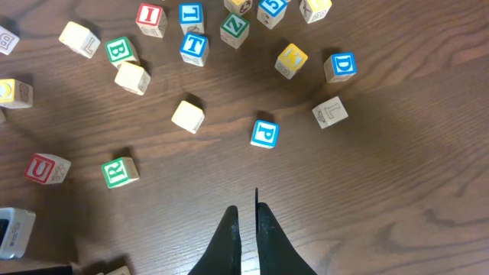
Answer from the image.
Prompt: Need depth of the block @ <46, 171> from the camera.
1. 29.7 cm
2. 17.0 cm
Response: 1. 29.7 cm

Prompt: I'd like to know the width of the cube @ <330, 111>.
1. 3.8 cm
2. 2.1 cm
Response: 1. 3.8 cm

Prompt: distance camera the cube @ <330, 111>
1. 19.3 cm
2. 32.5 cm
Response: 2. 32.5 cm

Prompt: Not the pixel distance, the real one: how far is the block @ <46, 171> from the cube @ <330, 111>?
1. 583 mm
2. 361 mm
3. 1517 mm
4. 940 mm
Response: 2. 361 mm

